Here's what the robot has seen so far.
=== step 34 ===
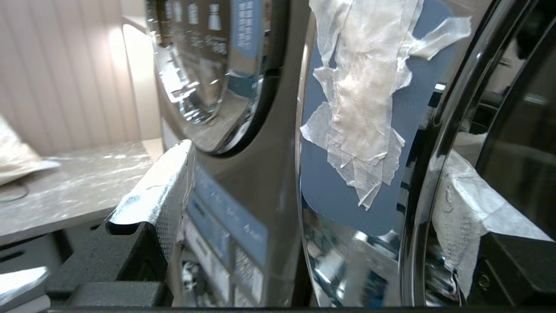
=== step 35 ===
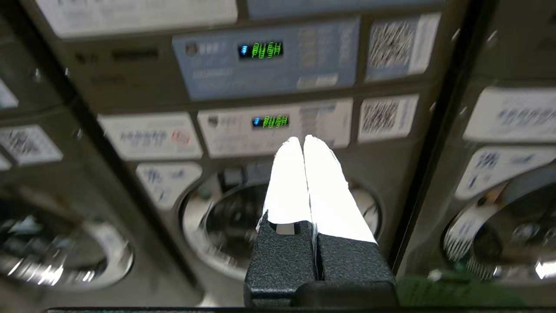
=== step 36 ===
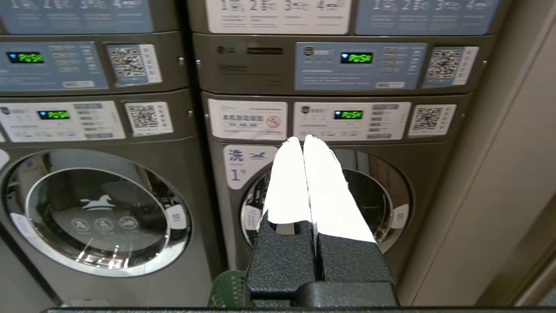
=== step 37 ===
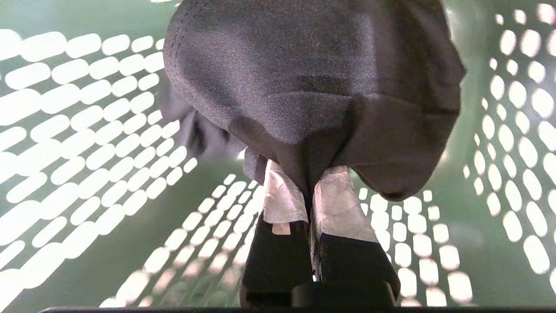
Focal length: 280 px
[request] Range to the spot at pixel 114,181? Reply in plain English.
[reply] In camera coordinates, the spot at pixel 114,181 has a depth of 27.9cm.
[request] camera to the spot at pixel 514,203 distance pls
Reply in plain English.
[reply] Relative to the camera, the spot at pixel 514,203 sits at a depth of 20.8cm.
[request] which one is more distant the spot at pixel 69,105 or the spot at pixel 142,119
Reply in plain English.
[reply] Of the spot at pixel 69,105 and the spot at pixel 142,119, the more distant from the viewpoint is the spot at pixel 142,119.
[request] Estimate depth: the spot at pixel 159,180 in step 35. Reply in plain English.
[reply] The camera is separated from the spot at pixel 159,180 in step 35 by 64.0cm.
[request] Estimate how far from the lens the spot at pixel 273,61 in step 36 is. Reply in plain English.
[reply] The range from the camera to the spot at pixel 273,61 in step 36 is 61.2cm.
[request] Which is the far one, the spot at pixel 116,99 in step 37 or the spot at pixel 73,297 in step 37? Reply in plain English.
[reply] Seen from the camera, of the spot at pixel 116,99 in step 37 and the spot at pixel 73,297 in step 37 the further one is the spot at pixel 116,99 in step 37.
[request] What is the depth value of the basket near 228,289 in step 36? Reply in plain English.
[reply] The distance from the camera to the basket near 228,289 in step 36 comes out to 107.2cm.
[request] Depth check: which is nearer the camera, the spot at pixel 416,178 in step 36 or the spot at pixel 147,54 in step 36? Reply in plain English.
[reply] Comparing how far the spot at pixel 416,178 in step 36 and the spot at pixel 147,54 in step 36 are from the camera, the nearer is the spot at pixel 147,54 in step 36.
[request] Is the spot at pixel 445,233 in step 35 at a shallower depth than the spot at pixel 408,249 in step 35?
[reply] yep
